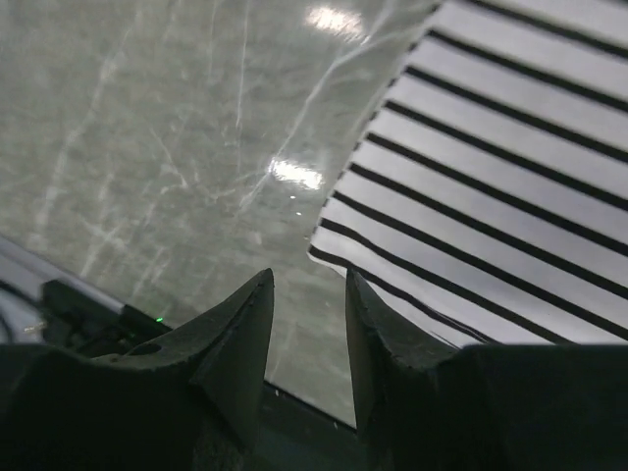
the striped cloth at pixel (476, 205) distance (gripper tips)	4 in
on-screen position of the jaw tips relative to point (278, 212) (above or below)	below
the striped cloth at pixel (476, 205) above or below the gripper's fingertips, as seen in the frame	above
